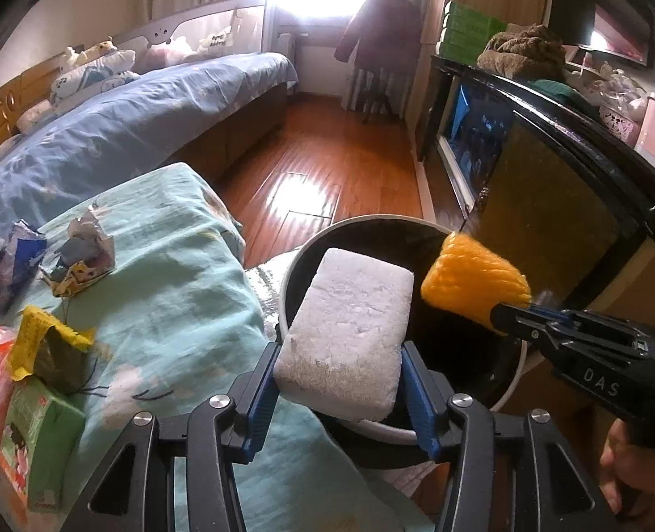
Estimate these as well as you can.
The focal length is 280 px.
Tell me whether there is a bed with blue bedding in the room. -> Yes, there is.
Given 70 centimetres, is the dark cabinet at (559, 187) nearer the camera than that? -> Yes
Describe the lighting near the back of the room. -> Bright daylight comes in from a window at the back and reflects off the floor.
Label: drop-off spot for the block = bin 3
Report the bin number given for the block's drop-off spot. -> The block's drop-off spot is bin 3.
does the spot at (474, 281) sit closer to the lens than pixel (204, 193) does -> Yes
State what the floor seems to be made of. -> The floor seems to be made of glossy reddish-brown wood.
